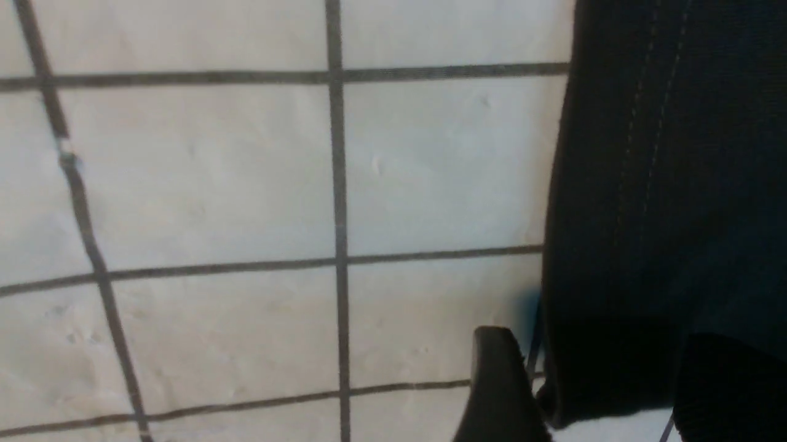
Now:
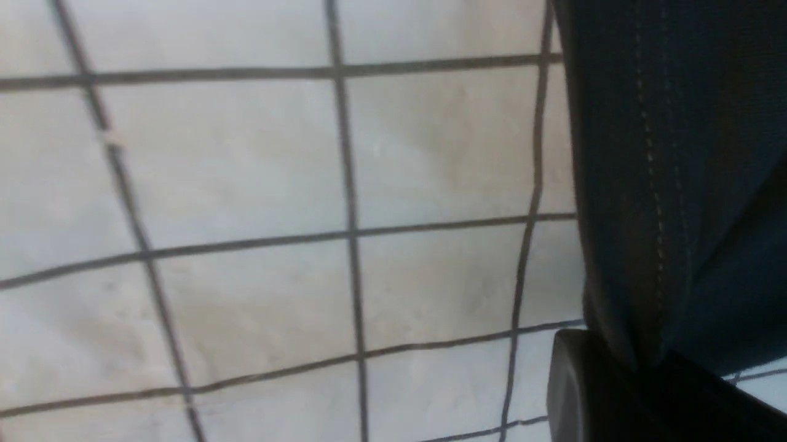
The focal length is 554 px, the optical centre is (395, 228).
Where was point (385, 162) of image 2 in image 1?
[384, 182]
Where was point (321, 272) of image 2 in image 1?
[301, 301]
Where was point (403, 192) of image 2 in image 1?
[404, 217]
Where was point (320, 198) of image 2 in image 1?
[302, 218]
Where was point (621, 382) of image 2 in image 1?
on the gripper
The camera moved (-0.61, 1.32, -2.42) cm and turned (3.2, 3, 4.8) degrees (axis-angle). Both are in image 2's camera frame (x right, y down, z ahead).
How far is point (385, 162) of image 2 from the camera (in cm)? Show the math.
Match in image 1: (384, 182)
Lens distortion: small
Without the rotation = (384, 182) rotated by (-3.2, -3, -4.8) degrees = (353, 215)
Disparity in y = 215 − 162 = 53 px
Pixels from centre = 215 − 228 = -13 px
Depth = (focal length × move down − pixels from centre × move ahead) / disparity = (554 × 1.32 − (-13) × (-2.42)) / 53 = (731.28 − 31.46) / 53 = 699.82 / 53 = 13.2 cm
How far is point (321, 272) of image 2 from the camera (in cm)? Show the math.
Match in image 1: (301, 301)
Lens distortion: small
Without the rotation = (301, 301) rotated by (-3.2, -3, -4.8) degrees = (278, 343)
Disparity in y = 343 − 272 = 71 px
Pixels from centre = 343 − 228 = 115 px
Depth = (focal length × move down − pixels from centre × move ahead) / disparity = (554 × 1.32 − 115 × (-2.42)) / 71 = (731.28 − (-278.3)) / 71 = 1009.58 / 71 = 14.2 cm
